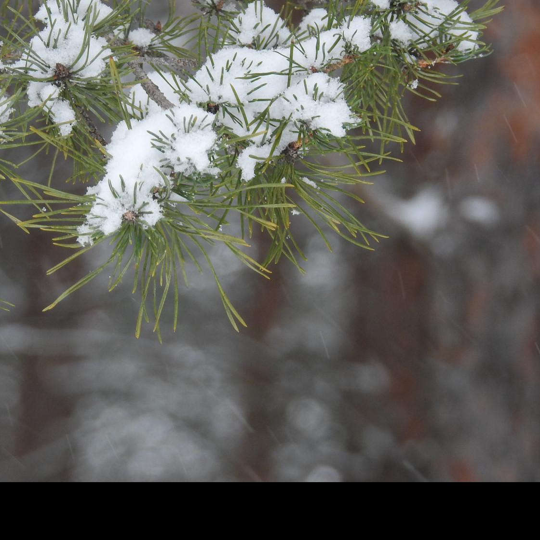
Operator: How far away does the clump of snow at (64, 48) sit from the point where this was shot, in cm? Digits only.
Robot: 38.0
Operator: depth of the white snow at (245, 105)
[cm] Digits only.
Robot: 39.4
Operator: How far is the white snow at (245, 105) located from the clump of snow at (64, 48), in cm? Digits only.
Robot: 11.2
